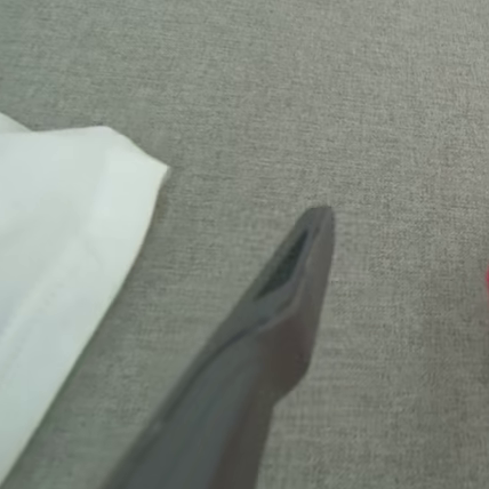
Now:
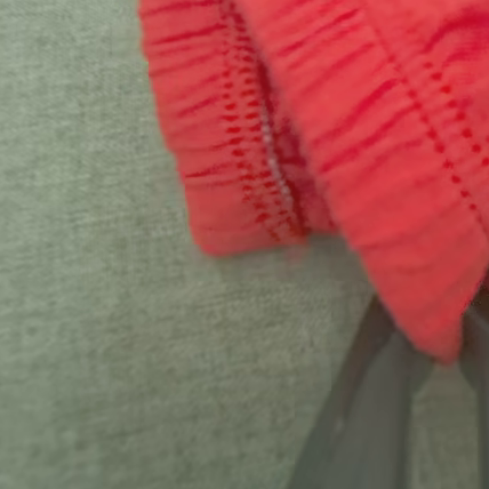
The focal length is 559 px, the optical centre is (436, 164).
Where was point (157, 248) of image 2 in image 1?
out of view
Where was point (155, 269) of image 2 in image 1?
out of view
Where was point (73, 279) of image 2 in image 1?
out of view
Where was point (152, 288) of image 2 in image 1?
out of view
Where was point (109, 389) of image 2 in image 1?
out of view
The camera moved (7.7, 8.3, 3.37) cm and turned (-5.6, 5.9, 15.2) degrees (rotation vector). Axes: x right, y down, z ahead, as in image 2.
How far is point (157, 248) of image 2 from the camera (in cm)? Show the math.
Same point in image 1: out of view, so can't triangulate
Estimated depth ≈ 9.5 cm
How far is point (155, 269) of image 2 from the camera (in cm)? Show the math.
Same point in image 1: out of view, so can't triangulate
Estimated depth ≈ 9.3 cm
